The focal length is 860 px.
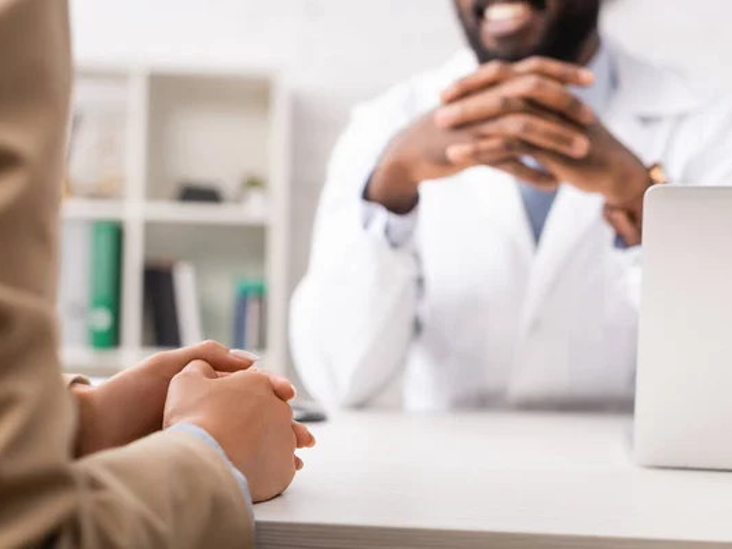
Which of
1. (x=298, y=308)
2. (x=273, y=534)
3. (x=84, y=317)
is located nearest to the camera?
(x=273, y=534)

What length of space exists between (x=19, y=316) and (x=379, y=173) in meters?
1.27

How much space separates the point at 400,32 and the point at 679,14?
947mm

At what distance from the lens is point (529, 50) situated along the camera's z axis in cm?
214

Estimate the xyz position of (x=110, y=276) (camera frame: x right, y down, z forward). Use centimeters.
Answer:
(-85, 1, 284)

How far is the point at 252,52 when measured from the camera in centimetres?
308

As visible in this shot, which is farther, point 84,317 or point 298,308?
point 84,317

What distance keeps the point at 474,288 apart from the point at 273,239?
100cm

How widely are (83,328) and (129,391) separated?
2.20m

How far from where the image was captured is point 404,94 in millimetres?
2303

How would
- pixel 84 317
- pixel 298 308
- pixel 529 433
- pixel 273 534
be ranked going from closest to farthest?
pixel 273 534
pixel 529 433
pixel 298 308
pixel 84 317

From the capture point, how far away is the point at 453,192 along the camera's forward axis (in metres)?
2.16

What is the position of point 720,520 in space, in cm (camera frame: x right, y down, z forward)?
(29, 20, 70)

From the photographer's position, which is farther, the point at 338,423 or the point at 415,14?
the point at 415,14

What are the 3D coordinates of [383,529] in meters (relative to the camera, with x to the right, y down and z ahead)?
(0.01, 0.19, 0.65)

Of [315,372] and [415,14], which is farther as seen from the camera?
[415,14]

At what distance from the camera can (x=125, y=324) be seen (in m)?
2.84

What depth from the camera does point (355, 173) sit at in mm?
2066

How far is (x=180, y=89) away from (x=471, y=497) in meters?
2.57

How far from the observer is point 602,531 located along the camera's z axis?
2.13ft

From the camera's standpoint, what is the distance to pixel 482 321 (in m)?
2.01

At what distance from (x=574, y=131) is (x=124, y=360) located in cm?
183

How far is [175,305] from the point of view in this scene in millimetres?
2913
